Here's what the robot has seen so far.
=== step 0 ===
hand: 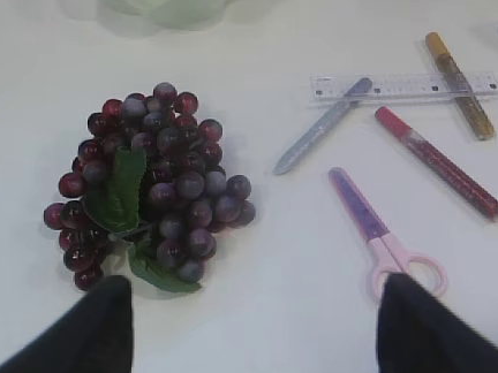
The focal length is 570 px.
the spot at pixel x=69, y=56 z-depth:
52.7 cm
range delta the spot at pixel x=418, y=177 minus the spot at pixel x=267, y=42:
-10.0 cm
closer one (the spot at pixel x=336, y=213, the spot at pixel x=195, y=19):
the spot at pixel x=336, y=213
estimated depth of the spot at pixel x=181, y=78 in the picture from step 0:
51.1 cm
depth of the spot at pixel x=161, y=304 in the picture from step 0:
37.8 cm
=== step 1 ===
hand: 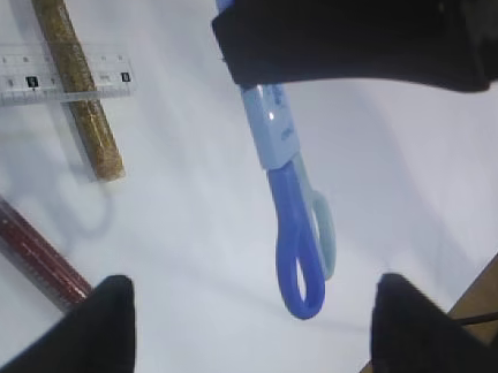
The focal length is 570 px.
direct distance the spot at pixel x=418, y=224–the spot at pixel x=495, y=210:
15.5 cm
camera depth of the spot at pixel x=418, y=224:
48.2 cm
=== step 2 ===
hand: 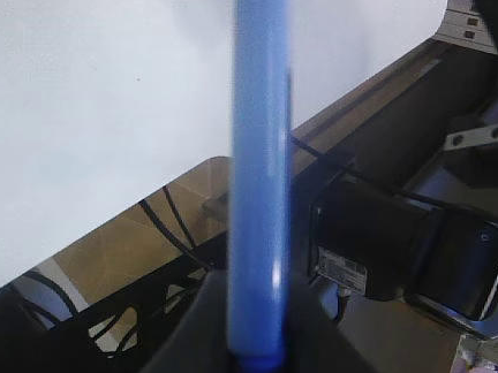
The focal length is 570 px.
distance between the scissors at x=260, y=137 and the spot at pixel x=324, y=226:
43.0 cm
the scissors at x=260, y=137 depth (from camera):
8.2 cm
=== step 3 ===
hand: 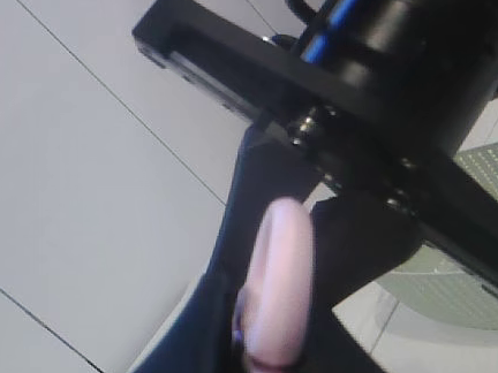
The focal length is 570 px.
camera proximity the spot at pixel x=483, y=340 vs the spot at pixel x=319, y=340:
the spot at pixel x=319, y=340
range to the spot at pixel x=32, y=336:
96.8 cm
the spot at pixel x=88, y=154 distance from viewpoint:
103.8 cm
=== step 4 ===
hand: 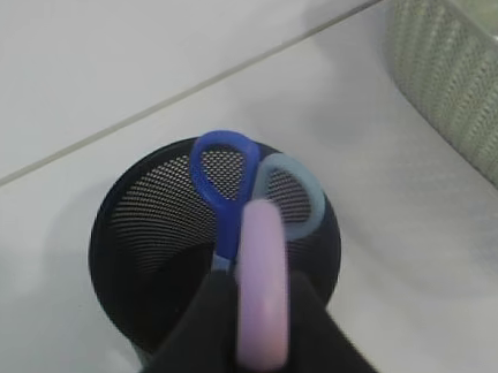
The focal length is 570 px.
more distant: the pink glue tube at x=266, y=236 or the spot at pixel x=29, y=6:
the spot at pixel x=29, y=6
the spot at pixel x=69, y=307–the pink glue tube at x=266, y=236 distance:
20.5 cm
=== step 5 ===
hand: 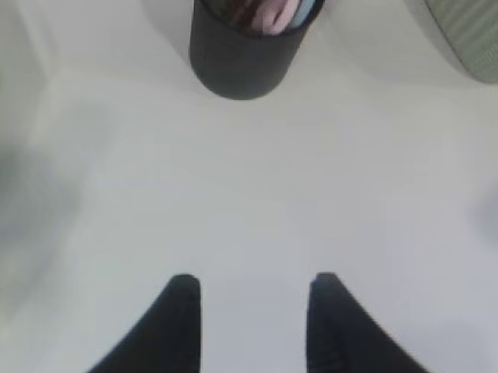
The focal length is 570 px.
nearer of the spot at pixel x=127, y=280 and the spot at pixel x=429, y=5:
the spot at pixel x=127, y=280
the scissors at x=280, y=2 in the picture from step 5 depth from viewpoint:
33.9 cm
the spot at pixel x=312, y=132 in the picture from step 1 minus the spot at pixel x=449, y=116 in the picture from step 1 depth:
-15.6 cm
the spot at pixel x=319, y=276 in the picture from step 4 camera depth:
18.7 cm
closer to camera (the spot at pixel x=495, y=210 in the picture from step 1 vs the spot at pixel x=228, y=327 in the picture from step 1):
the spot at pixel x=228, y=327 in the picture from step 1
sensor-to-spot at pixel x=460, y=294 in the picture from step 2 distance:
45.7 cm
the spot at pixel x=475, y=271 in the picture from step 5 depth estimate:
42.9 cm
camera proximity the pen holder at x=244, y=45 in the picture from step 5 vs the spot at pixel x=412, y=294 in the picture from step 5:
the pen holder at x=244, y=45 in the picture from step 5
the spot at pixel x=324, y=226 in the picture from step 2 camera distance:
50.5 cm
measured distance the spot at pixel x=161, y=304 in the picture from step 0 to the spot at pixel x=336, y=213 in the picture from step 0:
14.3 cm
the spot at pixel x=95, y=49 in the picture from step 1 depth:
28.2 cm
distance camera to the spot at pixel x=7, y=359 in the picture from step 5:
36.8 cm
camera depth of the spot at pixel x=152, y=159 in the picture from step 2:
35.1 cm
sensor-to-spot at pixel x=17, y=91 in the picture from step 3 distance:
97.5 cm
